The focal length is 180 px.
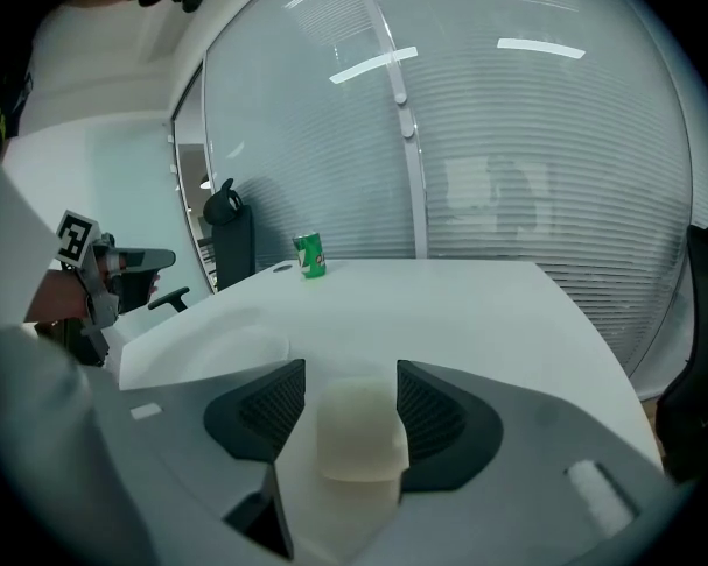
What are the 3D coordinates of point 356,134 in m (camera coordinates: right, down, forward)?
(0.007, -0.435, 0.419)

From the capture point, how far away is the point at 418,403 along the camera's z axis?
0.231 ft

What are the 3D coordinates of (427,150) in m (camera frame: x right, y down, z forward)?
(0.188, -0.335, 0.362)

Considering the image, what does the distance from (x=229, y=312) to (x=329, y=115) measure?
626 millimetres

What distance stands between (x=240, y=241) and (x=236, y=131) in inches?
22.81

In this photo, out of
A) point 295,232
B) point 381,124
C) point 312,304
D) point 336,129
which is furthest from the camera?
point 295,232

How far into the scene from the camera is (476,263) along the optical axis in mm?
349

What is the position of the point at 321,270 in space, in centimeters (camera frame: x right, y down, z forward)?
(-8.1, -3.0, 43.1)

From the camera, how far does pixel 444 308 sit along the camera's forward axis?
0.238m

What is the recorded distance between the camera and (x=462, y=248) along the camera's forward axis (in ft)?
1.409

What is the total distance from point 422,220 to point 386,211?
0.111 metres

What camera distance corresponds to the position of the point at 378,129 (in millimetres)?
389

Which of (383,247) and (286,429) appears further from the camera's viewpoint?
(383,247)

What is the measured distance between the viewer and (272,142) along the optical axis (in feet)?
1.786

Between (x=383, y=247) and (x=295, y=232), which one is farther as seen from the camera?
(x=295, y=232)

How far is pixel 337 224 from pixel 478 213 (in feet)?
1.405

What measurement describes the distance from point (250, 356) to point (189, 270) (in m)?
1.954

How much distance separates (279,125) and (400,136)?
47.7cm

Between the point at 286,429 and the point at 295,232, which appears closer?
the point at 286,429

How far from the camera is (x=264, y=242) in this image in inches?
31.65

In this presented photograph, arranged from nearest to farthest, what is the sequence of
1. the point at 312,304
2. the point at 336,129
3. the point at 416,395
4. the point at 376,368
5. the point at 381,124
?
the point at 416,395
the point at 376,368
the point at 312,304
the point at 381,124
the point at 336,129

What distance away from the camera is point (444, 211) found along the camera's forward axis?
411 mm

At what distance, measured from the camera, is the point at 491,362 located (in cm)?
14.1
